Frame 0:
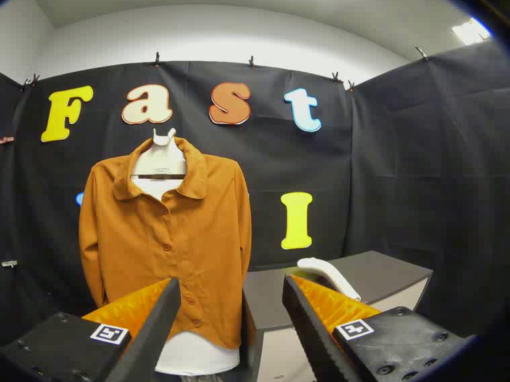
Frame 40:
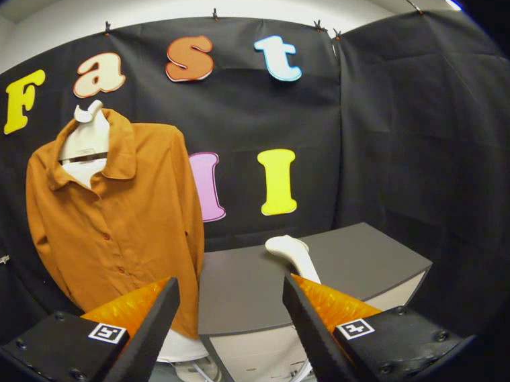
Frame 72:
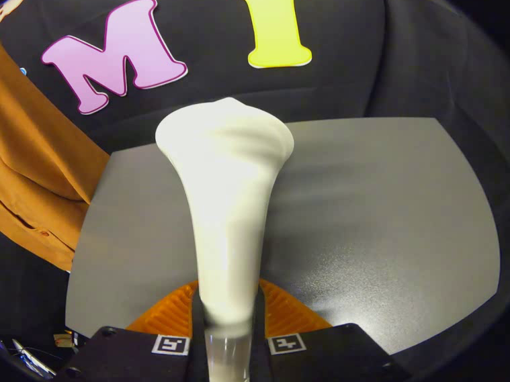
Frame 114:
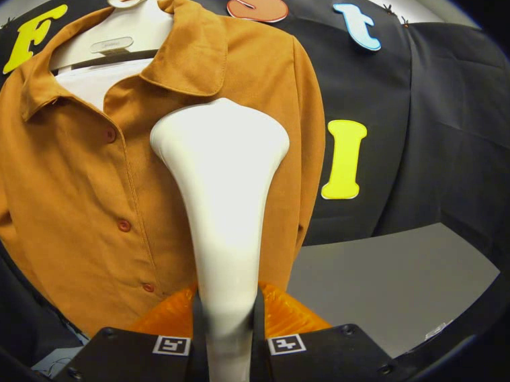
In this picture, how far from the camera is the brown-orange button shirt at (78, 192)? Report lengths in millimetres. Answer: 166 mm.
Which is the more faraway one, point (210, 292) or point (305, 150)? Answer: Point (305, 150).
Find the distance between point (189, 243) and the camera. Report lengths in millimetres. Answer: 202 mm.
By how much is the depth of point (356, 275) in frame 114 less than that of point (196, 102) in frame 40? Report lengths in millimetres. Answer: 470 mm.
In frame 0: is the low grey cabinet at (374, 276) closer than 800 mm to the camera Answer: Yes.
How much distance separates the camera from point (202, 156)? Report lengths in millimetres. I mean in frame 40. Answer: 837 mm.
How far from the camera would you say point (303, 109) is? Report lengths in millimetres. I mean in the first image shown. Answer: 1092 mm.
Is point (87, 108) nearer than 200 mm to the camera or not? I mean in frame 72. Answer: No.
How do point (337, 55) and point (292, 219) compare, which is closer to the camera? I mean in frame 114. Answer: Point (292, 219).
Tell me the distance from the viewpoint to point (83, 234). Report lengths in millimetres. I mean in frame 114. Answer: 177 mm.
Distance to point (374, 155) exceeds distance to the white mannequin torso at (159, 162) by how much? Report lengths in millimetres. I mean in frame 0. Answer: 584 mm.
